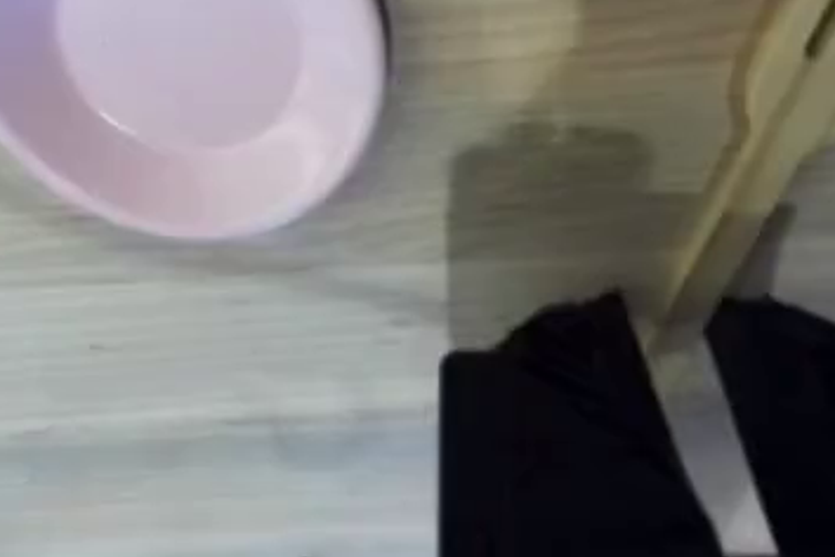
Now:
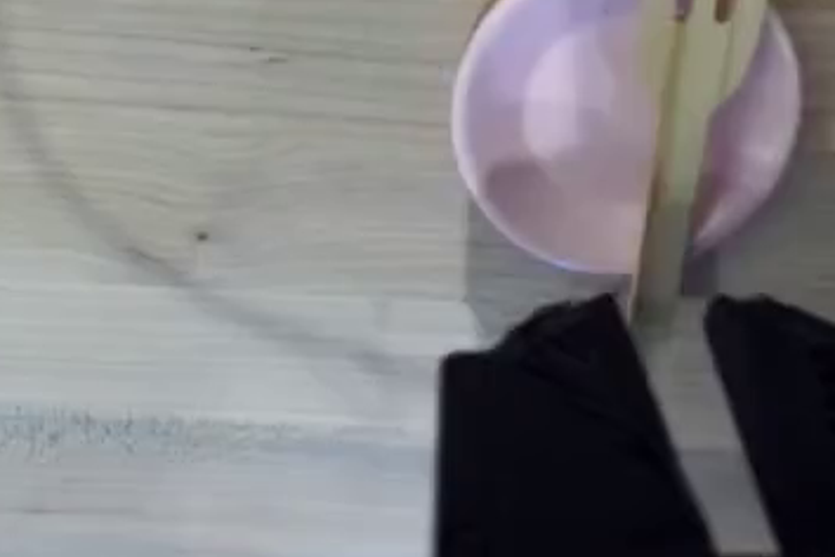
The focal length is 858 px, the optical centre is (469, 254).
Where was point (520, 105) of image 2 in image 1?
[52, 50]
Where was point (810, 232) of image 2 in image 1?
[464, 157]
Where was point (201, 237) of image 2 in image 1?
out of view
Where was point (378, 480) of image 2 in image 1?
[83, 480]
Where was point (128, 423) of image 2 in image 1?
out of view
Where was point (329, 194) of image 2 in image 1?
out of view
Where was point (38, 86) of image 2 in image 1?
out of view
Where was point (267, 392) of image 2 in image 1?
out of view
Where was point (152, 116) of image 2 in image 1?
out of view
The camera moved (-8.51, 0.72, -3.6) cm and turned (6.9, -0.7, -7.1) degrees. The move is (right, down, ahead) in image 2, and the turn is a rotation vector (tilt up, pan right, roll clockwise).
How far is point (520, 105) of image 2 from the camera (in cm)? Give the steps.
Same point in image 1: (52, 50)
Lens distortion: small
Corrected for the turn = (52, 50) rotated by (-6.9, 0.7, 7.1) degrees = (96, 110)
Shift in x = 96 - 520 = -424 px
Pixels from centre = 96 - 469 = -373 px
Depth = (focal length × move right - pixels from centre × move ahead) / shift = (858 × (-8.51) - (-373) × (-3.6)) / (-424) = (-7301.58 - 1342.8) / (-424) = -8644.38 / (-424) = 20.4 cm
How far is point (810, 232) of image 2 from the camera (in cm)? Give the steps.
Same point in image 1: (464, 157)
Lens distortion: small
Corrected for the turn = (464, 157) rotated by (-6.9, 0.7, 7.1) degrees = (480, 261)
Shift in x = 480 - 810 = -330 px
Pixels from centre = 480 - 469 = 11 px
Depth = (focal length × move right - pixels from centre × move ahead) / shift = (858 × (-8.51) - 11 × (-3.6)) / (-330) = (-7301.58 - (-39.6)) / (-330) = -7261.98 / (-330) = 22.0 cm
